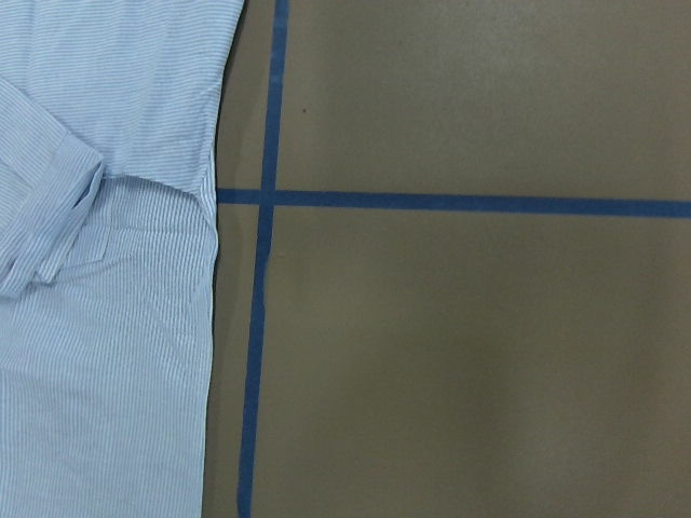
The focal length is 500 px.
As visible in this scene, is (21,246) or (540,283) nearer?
(540,283)

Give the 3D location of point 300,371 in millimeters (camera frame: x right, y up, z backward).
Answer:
(-29, -71, -309)

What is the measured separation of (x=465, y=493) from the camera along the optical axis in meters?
0.29

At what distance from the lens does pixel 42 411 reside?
330 millimetres

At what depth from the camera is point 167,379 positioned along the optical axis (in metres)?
0.32

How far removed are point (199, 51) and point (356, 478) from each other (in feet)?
0.94

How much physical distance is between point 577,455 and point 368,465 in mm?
118

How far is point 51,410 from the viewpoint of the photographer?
1.080ft

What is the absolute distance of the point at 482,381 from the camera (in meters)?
0.29

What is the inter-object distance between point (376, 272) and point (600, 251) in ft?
0.42

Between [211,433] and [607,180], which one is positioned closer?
[607,180]

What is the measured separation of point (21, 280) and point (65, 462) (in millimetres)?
125

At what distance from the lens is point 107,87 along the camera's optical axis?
0.34 m

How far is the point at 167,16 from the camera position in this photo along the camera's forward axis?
33.5 cm

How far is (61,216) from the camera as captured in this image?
336 millimetres

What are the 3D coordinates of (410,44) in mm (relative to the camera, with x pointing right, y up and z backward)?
(40, 132, -310)

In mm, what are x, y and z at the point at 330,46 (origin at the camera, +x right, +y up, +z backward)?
(-10, 135, -319)

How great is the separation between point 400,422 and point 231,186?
182 millimetres

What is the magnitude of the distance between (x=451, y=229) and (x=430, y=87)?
88mm

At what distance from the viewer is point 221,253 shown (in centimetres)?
32.3

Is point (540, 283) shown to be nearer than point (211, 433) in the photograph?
Yes
